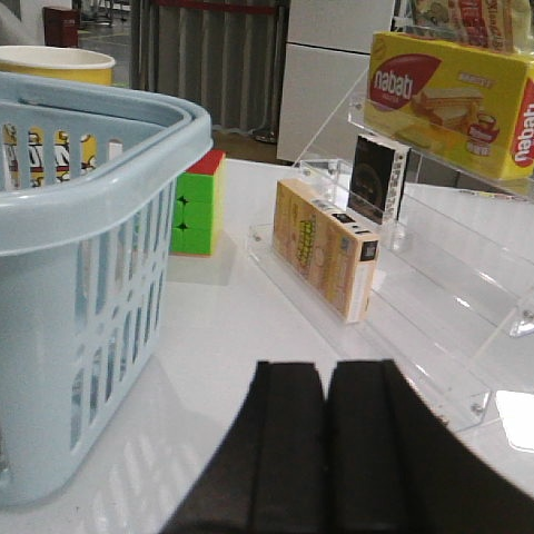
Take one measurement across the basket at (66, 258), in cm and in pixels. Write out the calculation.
Real size ≈ 23.6 cm
Opposite edges: (87, 85), (87, 452)
Size in pixels = 452 - 85 = 367 px
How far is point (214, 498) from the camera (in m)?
0.07
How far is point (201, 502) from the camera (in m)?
0.07
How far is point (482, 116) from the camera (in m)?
0.43
